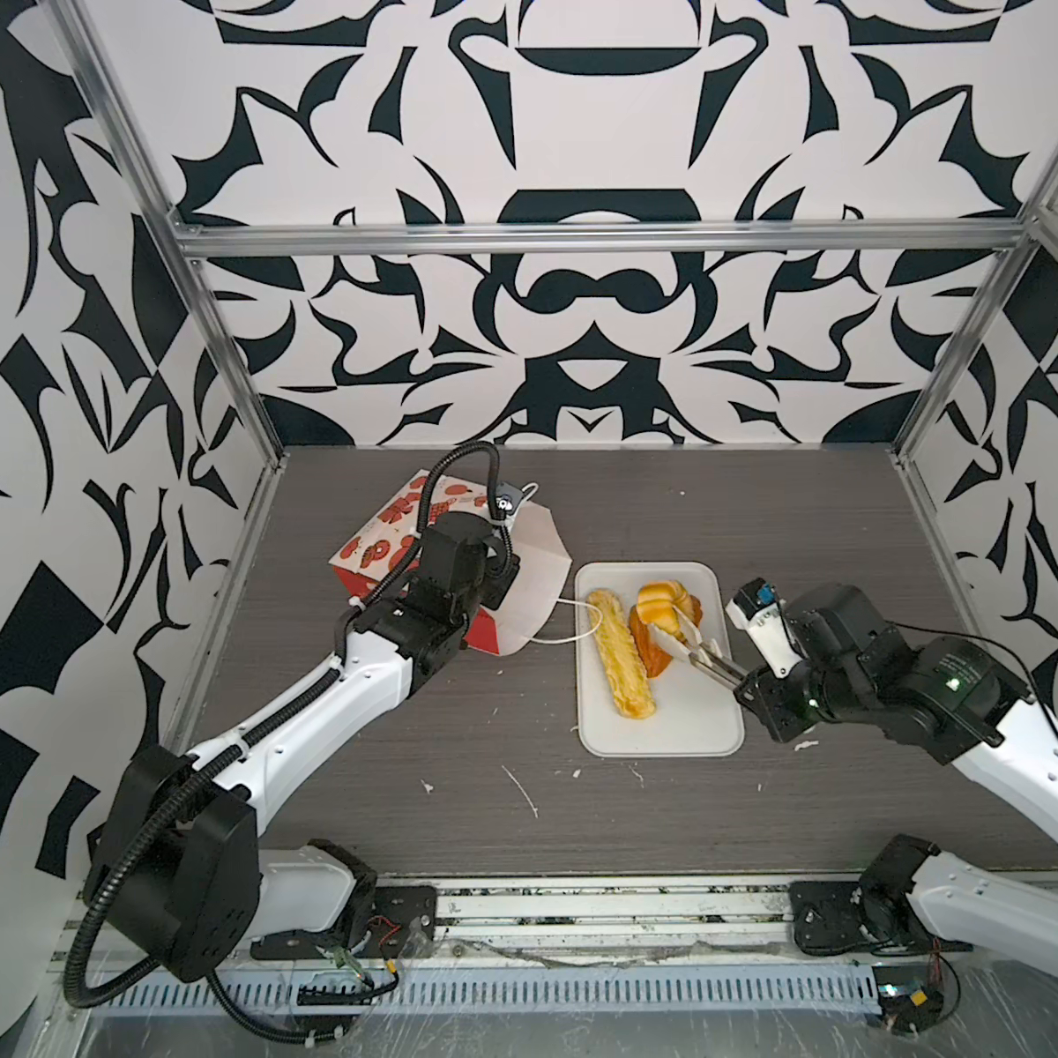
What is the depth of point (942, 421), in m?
1.182
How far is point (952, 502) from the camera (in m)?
1.150
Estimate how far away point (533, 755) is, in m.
0.881
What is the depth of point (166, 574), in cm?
95.8
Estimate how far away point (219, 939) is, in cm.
43.8
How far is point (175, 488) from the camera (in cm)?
97.9
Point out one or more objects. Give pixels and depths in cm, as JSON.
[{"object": "white slotted cable duct", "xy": [255, 992], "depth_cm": 71.3}]
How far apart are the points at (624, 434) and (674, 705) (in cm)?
54.3
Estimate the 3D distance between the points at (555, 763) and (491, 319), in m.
0.682
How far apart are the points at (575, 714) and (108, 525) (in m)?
0.646
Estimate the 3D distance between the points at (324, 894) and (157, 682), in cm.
49.2
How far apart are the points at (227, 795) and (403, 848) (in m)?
0.442
